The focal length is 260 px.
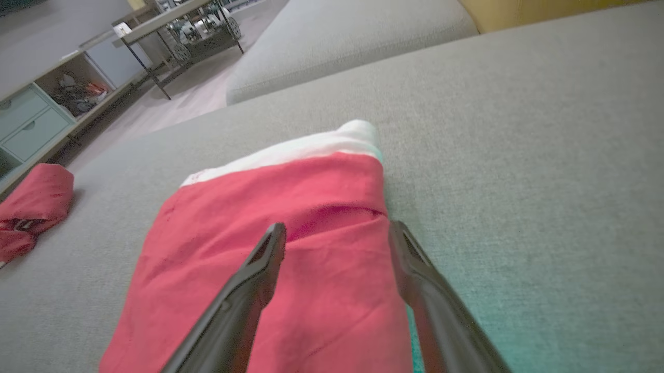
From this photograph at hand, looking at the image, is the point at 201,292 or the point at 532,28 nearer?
the point at 201,292

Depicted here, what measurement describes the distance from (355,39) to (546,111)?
43.1 centimetres

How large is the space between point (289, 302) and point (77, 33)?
303.6 centimetres

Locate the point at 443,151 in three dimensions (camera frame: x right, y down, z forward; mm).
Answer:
(78, -25, 180)

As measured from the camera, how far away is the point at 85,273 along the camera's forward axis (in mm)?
223

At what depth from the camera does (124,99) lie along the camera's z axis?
90.86 inches

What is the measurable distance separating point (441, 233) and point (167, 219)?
168mm

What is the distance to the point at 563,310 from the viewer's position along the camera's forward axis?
0.106m

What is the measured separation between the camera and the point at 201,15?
2.335 metres

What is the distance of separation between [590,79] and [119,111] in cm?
279.8

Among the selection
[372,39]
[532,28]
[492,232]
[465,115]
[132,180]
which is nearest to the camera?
[492,232]

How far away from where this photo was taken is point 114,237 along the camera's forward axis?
0.242 m

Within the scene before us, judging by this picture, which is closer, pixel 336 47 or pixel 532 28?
pixel 532 28

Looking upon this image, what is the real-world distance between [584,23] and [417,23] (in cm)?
30.5

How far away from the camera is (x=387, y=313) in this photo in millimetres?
100

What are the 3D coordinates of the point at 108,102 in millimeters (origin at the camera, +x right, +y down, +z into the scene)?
(-1957, -736, 2179)

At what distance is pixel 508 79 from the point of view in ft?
0.701

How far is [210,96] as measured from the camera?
5.255 ft

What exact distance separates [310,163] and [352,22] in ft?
1.863

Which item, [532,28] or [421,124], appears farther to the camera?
[532,28]

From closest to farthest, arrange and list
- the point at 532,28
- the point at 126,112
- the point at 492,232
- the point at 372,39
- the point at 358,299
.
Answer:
the point at 358,299
the point at 492,232
the point at 532,28
the point at 372,39
the point at 126,112

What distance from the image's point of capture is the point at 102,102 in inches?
74.57

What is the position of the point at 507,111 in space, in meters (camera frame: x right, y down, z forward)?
(0.129, -0.056, 0.188)
